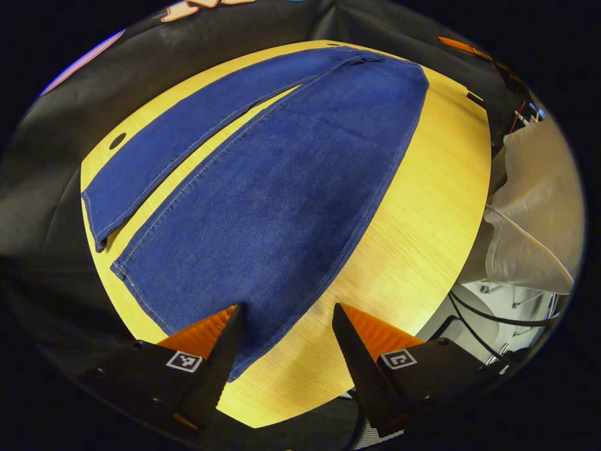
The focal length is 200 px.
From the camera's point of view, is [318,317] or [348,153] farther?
[348,153]

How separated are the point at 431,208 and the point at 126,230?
0.338 metres

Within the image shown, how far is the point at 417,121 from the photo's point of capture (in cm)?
20.0

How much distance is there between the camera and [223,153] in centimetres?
19.7

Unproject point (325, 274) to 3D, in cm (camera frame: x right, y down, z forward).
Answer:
(2.0, 4.2, 14.6)

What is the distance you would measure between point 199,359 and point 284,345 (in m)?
0.095

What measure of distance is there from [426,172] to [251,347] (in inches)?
9.89

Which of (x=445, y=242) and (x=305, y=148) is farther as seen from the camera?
(x=305, y=148)

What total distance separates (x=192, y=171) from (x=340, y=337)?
0.226 metres

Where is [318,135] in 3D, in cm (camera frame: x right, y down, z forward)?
(2.1, -10.9, 19.4)

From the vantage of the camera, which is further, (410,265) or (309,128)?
(309,128)

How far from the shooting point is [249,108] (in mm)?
229

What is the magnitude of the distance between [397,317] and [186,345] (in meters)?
0.152

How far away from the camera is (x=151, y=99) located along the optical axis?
28.7cm

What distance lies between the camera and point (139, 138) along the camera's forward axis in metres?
0.226

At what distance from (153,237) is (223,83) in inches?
13.16

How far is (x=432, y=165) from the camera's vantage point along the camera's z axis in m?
0.181

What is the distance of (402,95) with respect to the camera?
0.221m

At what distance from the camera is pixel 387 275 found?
146 mm

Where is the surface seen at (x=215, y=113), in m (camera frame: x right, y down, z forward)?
(-0.120, -0.186, 0.229)

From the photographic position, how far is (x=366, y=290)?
14.4 cm
